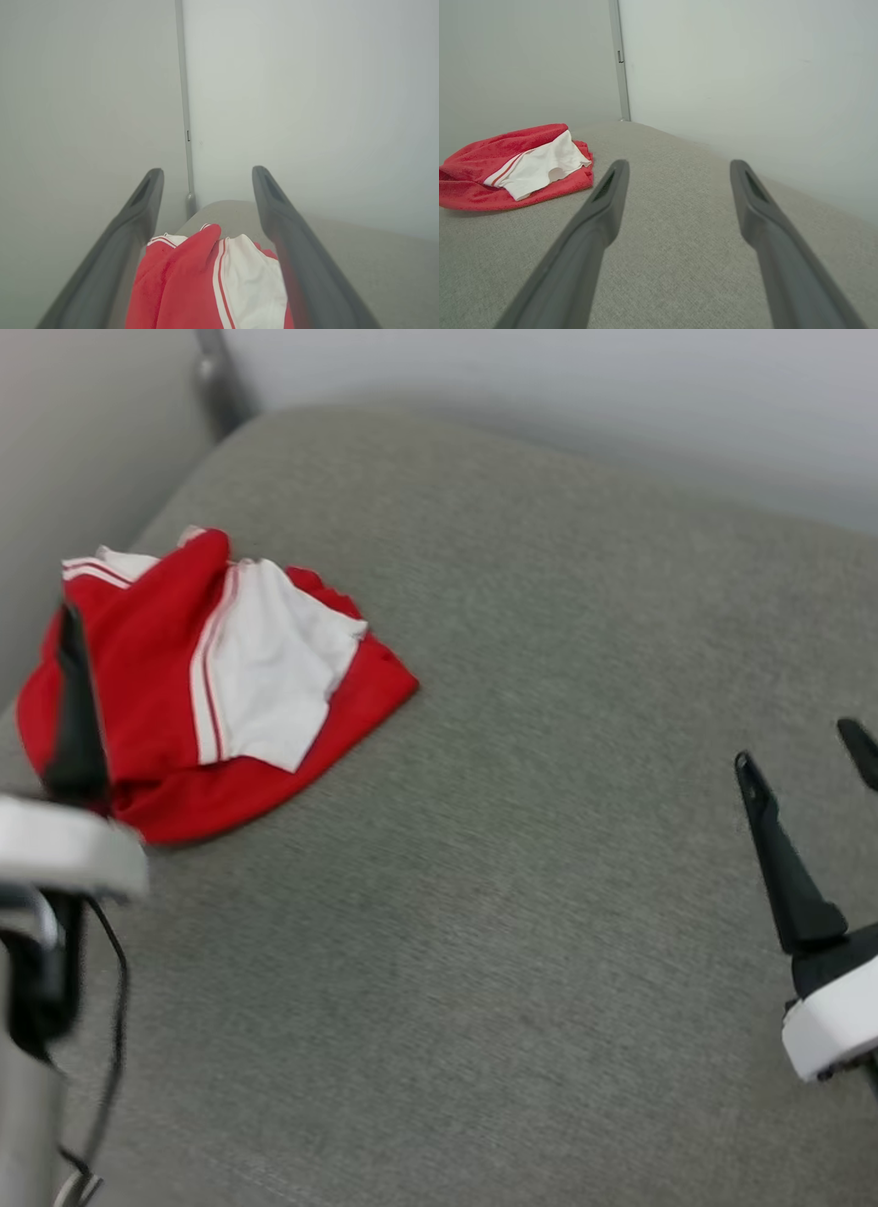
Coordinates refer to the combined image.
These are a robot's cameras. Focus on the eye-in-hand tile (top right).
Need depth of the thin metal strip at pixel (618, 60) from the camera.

around 801 mm

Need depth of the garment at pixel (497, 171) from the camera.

around 377 mm

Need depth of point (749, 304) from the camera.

around 225 mm

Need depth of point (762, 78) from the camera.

around 500 mm

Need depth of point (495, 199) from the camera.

around 350 mm

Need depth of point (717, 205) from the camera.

around 339 mm

